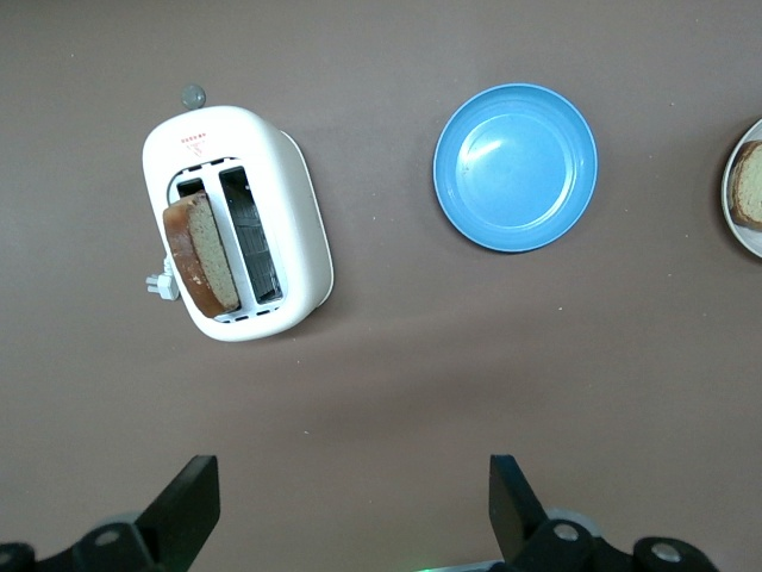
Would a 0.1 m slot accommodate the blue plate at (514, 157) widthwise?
no
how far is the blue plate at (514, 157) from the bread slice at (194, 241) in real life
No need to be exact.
0.39 m
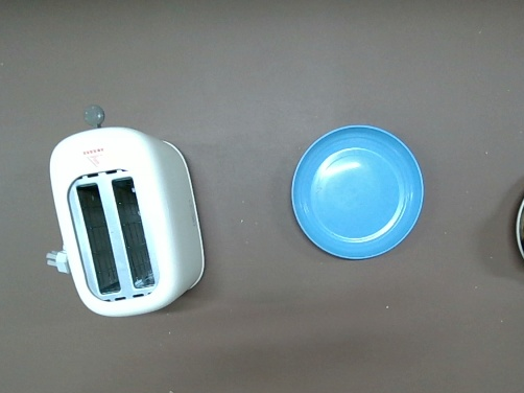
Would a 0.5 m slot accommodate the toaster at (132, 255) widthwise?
yes
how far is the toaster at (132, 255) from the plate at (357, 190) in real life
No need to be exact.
0.34 m
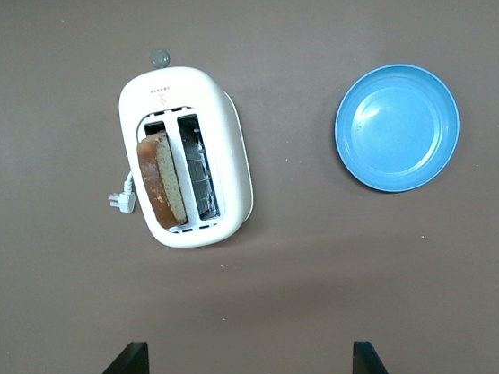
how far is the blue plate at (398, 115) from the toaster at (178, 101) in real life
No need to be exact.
0.35 m
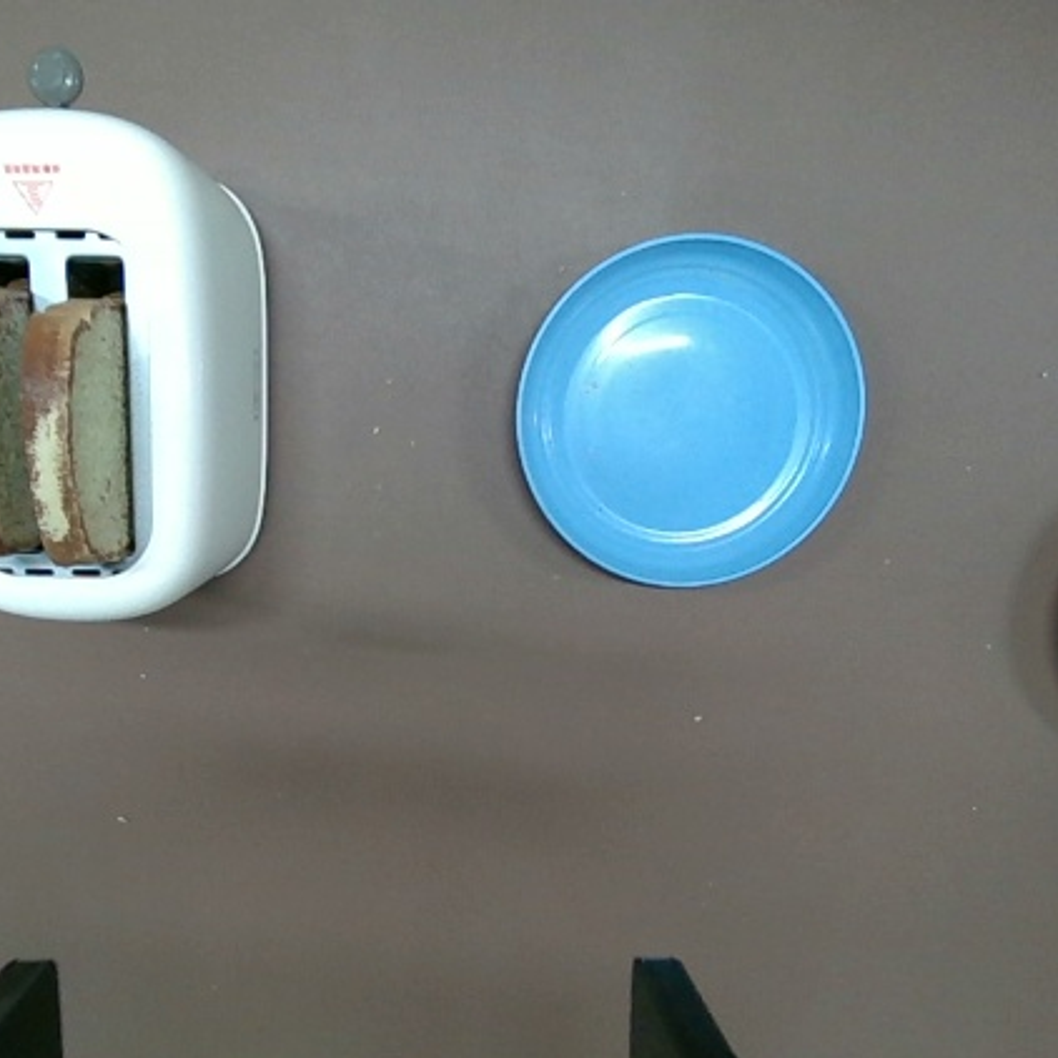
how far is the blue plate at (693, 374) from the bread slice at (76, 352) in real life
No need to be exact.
0.35 m
